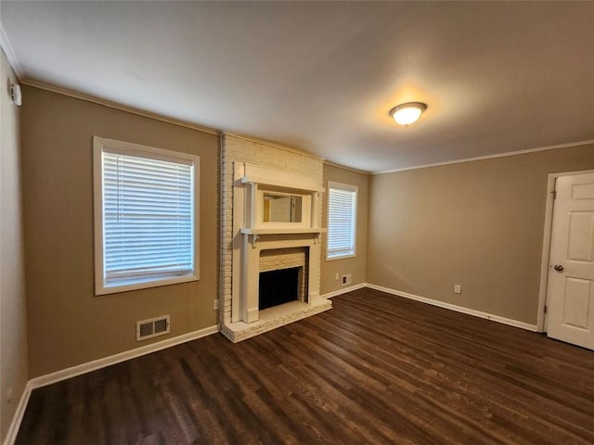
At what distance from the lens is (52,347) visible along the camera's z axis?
2.06 m

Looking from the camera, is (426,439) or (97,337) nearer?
(426,439)

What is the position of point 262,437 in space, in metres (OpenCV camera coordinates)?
(-0.24, 1.46, 1.61)

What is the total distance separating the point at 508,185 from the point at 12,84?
5.45 meters

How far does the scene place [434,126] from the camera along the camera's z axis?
8.56 ft

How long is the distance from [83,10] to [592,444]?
409cm

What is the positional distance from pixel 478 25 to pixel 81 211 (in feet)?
10.6

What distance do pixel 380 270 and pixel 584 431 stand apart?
132 inches

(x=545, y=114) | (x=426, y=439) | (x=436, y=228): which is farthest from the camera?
(x=436, y=228)

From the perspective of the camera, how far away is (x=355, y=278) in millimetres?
5082

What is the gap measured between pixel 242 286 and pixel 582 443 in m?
3.13

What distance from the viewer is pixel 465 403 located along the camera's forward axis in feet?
6.36

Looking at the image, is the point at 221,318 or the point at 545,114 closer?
the point at 545,114

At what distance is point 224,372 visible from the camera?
2270 mm

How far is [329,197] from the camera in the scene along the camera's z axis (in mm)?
4434

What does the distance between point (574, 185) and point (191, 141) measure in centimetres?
476

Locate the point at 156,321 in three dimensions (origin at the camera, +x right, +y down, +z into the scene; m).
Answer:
(-1.54, 1.08, 2.60)

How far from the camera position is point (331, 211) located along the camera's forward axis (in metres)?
4.57

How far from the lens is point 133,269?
2473 mm

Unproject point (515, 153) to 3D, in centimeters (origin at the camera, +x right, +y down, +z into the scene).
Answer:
(316, -100, 342)

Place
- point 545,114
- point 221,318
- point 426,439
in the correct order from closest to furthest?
point 426,439 < point 545,114 < point 221,318

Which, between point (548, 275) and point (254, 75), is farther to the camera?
point (548, 275)

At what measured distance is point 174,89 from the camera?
2.00 meters
